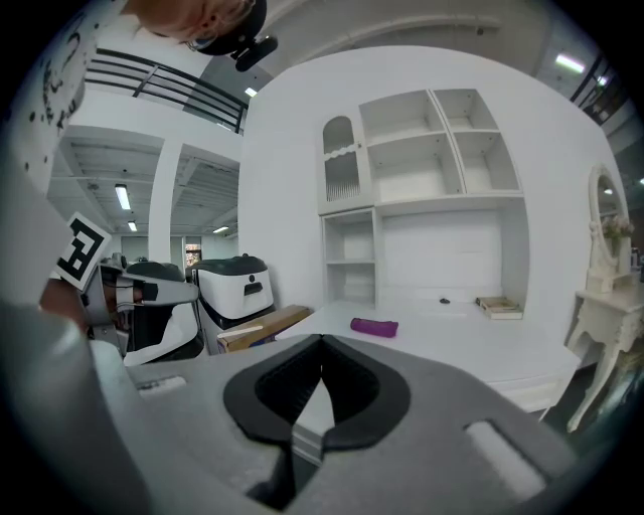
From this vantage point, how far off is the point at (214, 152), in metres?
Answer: 1.339
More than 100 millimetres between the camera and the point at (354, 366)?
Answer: No
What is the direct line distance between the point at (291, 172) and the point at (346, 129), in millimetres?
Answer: 620
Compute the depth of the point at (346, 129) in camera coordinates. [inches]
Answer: 27.3
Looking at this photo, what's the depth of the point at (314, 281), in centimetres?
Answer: 110.2
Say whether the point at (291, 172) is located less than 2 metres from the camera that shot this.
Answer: Yes
